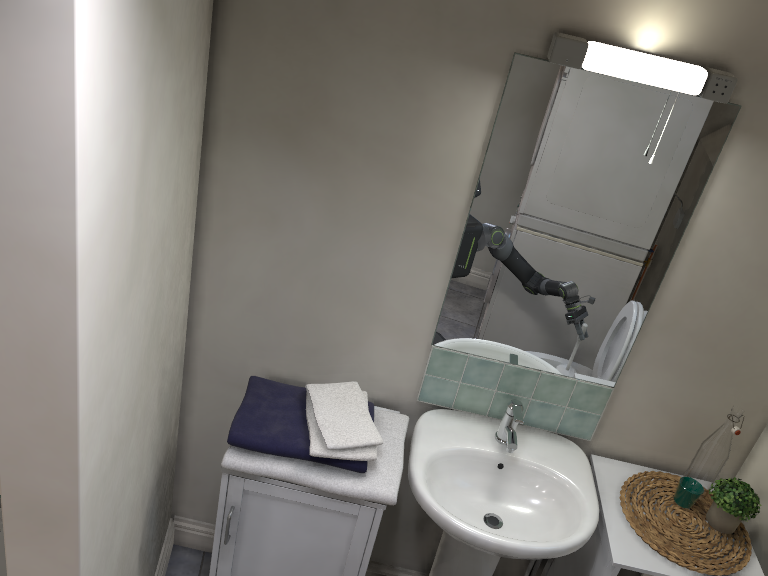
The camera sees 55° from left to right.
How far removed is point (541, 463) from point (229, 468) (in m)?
0.87

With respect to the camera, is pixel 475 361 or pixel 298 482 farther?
pixel 475 361

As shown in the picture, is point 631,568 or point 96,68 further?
point 631,568

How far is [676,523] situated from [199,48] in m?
1.73

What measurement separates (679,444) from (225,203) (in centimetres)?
148.3

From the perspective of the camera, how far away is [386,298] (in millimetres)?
2032

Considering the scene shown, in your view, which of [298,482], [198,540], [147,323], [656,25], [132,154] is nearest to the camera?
[132,154]

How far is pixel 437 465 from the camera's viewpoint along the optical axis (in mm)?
2038

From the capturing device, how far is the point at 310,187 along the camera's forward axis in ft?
6.22

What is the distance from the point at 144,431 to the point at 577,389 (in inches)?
46.57

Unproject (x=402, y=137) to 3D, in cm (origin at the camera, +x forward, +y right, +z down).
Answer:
(180.7, 4.6, -37.2)

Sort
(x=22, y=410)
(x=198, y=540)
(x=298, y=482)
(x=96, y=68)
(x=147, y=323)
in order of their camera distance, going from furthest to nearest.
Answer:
1. (x=198, y=540)
2. (x=298, y=482)
3. (x=147, y=323)
4. (x=22, y=410)
5. (x=96, y=68)

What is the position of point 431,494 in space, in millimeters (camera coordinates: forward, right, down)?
(1891, 123, 534)

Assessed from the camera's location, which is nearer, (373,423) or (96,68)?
(96,68)

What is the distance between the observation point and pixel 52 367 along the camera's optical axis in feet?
3.36

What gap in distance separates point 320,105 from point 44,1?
103.8cm

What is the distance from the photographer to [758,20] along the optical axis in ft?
5.23

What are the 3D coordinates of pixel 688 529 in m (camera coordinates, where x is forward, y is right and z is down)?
(2.002, 0.834, 0.661)

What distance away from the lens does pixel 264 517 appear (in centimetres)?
193.8

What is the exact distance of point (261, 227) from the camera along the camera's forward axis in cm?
196.8

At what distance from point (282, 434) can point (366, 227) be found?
58.0 cm

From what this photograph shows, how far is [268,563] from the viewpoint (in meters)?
2.02

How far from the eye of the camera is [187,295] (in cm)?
205.9
